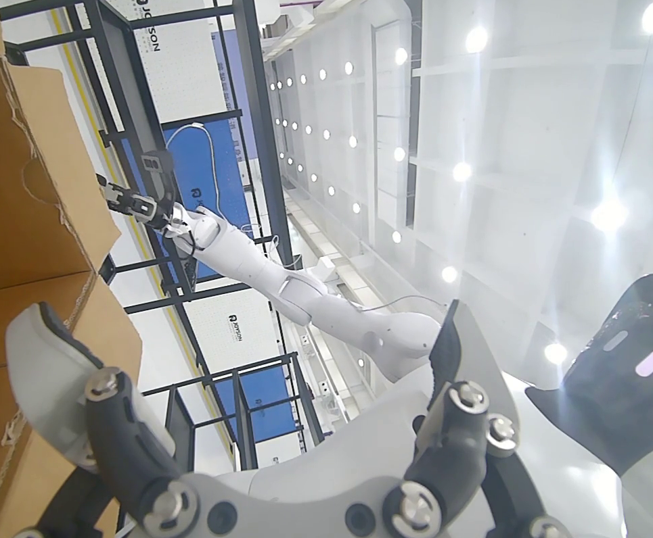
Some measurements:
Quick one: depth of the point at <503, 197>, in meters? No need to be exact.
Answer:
Somewhere near 4.80 meters.
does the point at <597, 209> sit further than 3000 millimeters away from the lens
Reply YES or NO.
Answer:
YES
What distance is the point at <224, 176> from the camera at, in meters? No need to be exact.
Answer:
It's about 2.86 meters away.
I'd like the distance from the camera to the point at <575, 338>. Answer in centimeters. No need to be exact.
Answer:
426 centimeters, roughly.
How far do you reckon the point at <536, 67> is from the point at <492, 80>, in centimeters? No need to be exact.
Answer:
The distance is about 54 centimeters.
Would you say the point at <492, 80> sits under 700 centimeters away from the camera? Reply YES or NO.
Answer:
YES
